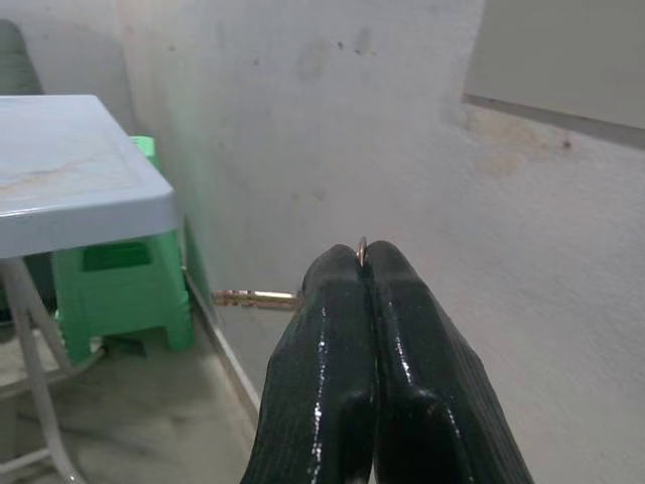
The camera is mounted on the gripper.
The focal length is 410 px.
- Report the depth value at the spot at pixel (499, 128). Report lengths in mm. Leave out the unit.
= 294
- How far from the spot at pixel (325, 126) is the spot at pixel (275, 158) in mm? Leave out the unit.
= 159
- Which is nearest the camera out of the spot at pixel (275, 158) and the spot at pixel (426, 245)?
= spot at pixel (426, 245)
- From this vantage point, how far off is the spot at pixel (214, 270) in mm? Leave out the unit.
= 1049
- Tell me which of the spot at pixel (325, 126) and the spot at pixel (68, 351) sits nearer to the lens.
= spot at pixel (325, 126)
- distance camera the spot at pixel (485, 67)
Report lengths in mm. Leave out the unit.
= 293
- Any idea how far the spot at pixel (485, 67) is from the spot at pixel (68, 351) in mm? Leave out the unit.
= 1171
